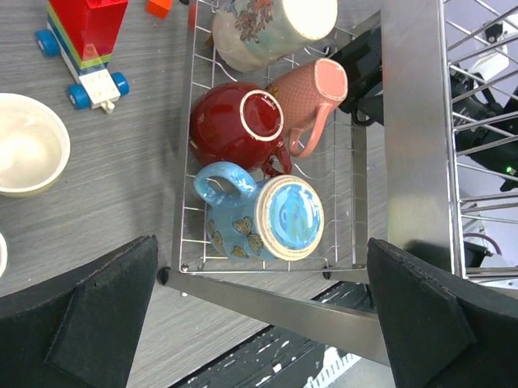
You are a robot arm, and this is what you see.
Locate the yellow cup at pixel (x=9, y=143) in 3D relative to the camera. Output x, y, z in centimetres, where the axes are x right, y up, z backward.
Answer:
(-26.2, 5.7, -35.7)
